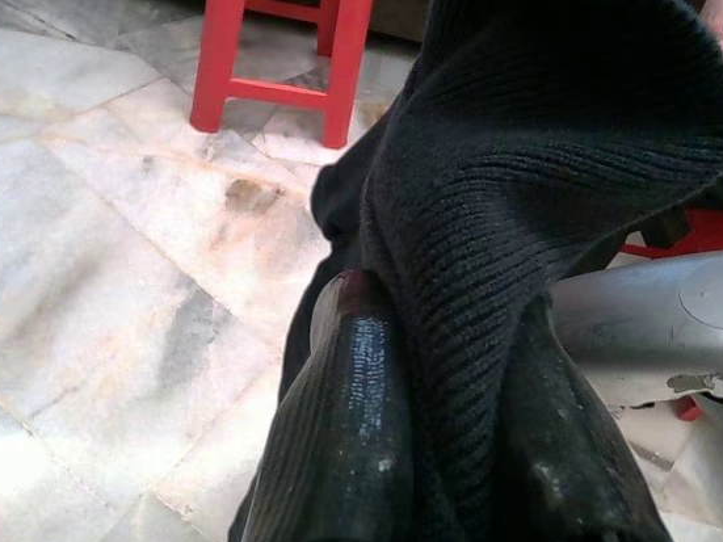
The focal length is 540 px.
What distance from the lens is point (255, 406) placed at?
0.844 m

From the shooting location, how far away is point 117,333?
0.849 meters

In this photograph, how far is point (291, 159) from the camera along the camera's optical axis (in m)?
1.147

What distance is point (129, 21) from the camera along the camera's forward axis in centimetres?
124.1

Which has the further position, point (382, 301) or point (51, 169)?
point (51, 169)

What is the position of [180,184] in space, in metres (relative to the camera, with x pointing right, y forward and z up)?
(-0.345, 1.034, 0.166)

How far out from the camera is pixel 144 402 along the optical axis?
2.638ft

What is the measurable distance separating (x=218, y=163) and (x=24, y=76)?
41.3 centimetres

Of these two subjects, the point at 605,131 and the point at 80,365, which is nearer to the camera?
the point at 605,131

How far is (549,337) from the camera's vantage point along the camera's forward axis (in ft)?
0.207

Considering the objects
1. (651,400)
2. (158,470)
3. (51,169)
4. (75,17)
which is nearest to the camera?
(651,400)

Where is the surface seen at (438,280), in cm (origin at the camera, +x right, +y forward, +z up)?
(0.9, 6.2, -0.1)

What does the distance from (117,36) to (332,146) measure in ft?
1.768

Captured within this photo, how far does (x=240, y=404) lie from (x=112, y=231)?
0.383 m

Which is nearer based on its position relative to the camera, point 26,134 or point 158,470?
point 158,470

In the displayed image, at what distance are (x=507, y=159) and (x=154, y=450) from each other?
81.4cm

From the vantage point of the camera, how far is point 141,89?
1136 millimetres

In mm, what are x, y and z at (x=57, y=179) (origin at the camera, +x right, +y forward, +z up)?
(-542, 971, 164)

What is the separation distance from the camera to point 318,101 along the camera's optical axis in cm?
114.2

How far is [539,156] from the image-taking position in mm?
68

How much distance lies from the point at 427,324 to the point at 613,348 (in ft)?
0.958

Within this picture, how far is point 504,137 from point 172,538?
795 mm

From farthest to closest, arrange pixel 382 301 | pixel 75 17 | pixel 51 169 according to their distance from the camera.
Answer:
pixel 75 17 → pixel 51 169 → pixel 382 301
